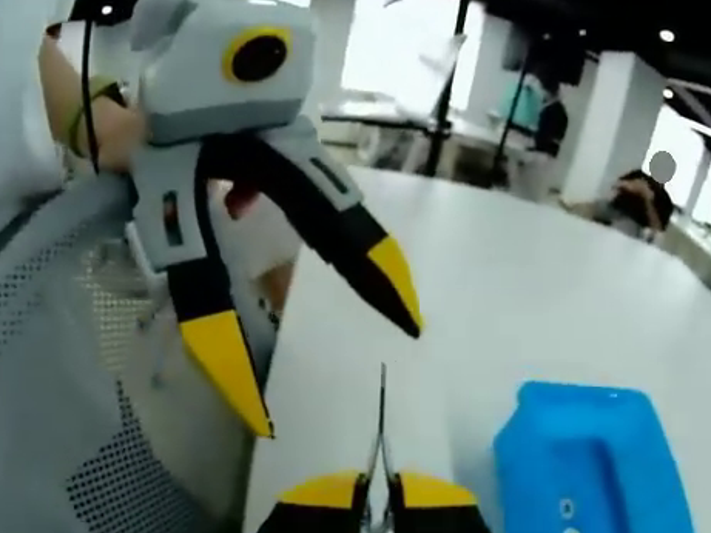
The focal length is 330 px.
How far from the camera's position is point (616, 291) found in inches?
15.59

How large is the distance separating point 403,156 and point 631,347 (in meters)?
2.03

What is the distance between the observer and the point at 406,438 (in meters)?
0.18

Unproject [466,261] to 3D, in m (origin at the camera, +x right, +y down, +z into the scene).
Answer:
(0.137, -0.009, 0.389)

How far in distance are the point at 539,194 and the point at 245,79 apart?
8.068 ft

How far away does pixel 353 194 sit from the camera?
160 millimetres

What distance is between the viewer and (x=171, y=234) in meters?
0.11

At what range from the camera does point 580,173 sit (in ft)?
10.87

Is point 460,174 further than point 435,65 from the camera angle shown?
Yes

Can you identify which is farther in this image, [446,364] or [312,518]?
[446,364]

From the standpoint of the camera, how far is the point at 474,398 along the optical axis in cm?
21.3

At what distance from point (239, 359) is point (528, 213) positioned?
675mm

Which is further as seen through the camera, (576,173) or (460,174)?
(576,173)

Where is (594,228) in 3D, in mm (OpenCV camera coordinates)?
(600, -119, 666)

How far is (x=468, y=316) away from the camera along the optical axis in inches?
11.59

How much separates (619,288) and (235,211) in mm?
553

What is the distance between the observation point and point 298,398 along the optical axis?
200mm

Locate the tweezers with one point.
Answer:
(381, 425)
